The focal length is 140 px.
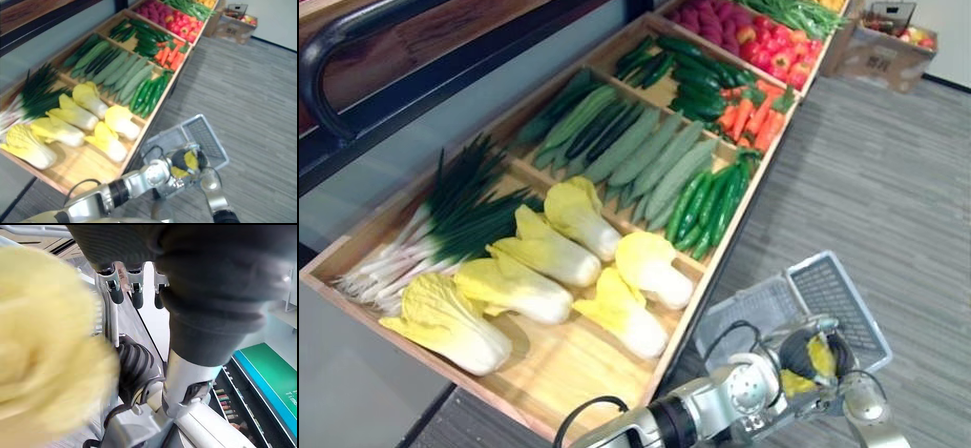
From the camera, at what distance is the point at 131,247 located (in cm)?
6.3

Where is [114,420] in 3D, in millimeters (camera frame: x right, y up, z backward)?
(-24, -51, -90)

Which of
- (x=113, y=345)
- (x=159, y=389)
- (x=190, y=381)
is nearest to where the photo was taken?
(x=190, y=381)

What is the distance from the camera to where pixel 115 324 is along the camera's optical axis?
159 mm

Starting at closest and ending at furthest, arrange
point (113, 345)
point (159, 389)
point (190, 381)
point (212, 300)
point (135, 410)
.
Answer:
point (212, 300), point (190, 381), point (135, 410), point (159, 389), point (113, 345)

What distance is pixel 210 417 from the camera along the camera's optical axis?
0.329 ft

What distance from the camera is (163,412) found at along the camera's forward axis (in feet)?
0.31

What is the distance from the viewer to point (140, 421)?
0.09 meters

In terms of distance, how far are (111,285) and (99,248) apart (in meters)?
0.07

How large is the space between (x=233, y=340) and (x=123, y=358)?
0.310ft

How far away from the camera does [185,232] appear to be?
4.5 centimetres

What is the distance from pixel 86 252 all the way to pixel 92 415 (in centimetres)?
11.3

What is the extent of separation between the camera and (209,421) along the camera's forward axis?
97mm

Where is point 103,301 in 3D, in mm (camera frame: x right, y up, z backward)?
(-54, 43, -155)

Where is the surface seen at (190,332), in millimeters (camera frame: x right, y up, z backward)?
(16, 4, -61)

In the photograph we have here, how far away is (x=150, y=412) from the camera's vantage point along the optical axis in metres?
0.10

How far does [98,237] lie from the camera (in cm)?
6.4

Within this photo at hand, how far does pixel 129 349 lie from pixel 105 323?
0.05 m

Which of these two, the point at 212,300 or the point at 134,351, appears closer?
the point at 212,300

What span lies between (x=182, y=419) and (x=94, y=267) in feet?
0.41

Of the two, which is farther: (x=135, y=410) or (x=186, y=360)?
(x=135, y=410)

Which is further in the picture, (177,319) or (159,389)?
(159,389)

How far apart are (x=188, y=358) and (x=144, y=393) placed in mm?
68
